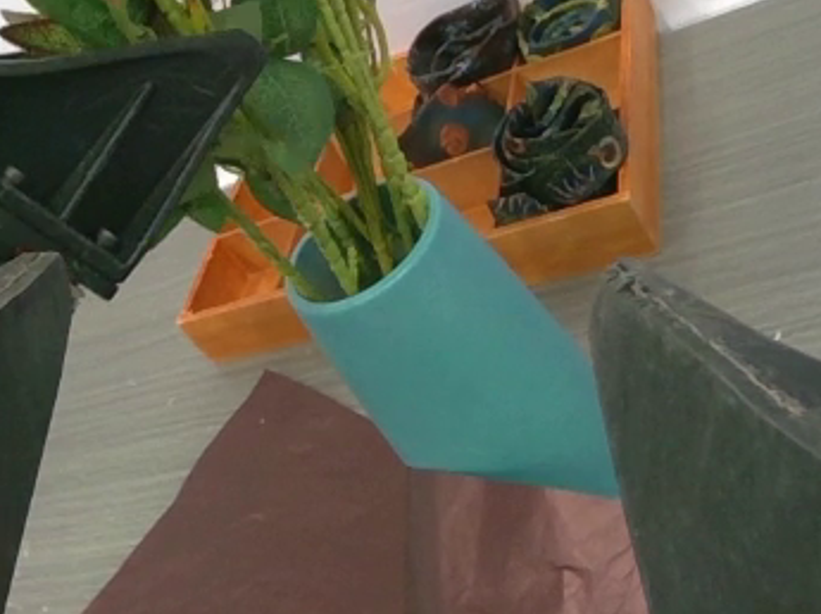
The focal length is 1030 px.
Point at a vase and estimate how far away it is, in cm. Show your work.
Pixel: (462, 367)
Edges: (380, 430), (542, 305)
Apparent size = √((542 - 380)² + (430 - 305)²) = 205 px
Real size ≈ 8.0 cm
Depth = focal length × real size / apparent size = 1030 × 8.0 / 205 = 40.2 cm
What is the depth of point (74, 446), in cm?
79.3
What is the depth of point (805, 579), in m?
0.082
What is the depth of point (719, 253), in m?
0.580
